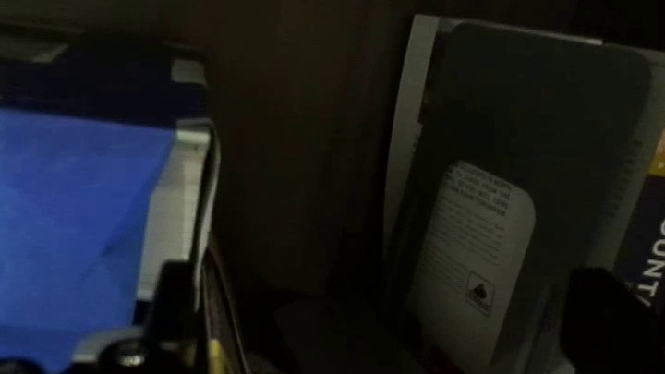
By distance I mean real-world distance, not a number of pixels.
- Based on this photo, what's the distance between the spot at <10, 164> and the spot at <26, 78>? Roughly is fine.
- About 2 inches apart.
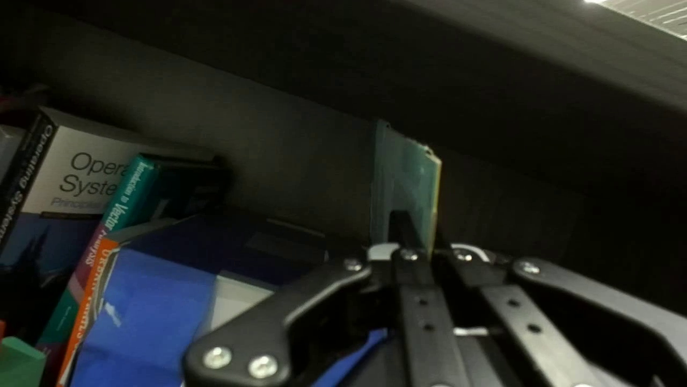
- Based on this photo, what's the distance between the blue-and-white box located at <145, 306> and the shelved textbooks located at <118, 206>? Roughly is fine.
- About 4 inches apart.
